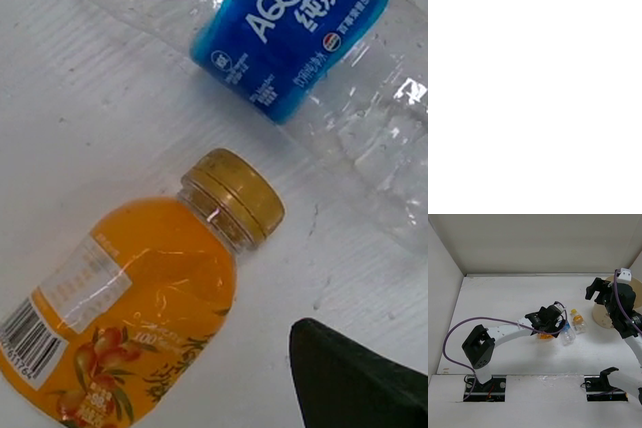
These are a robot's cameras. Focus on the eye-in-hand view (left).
To grasp the orange-filled bottle at (124, 319), what opening width is needed? approx. 5.9cm
how long the orange-filled bottle at (124, 319) is? approx. 11.3cm
Distance of the orange-filled bottle at (124, 319) relative to the blue-labelled bottle at (322, 59)? approx. 10.4cm
